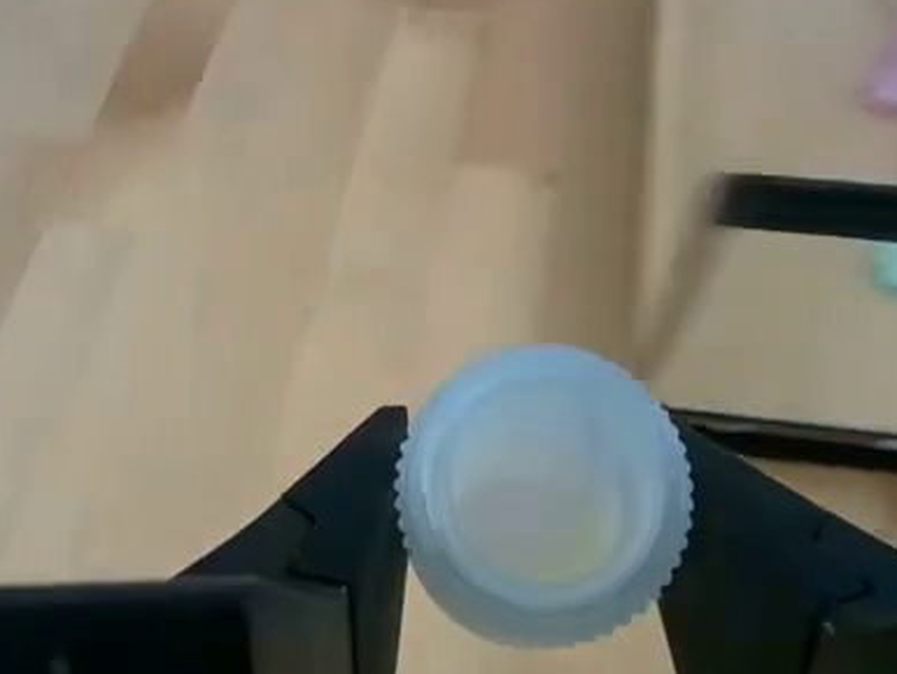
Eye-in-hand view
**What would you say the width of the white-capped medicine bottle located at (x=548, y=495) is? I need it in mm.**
32

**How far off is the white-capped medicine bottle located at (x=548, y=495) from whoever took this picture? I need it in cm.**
7.9

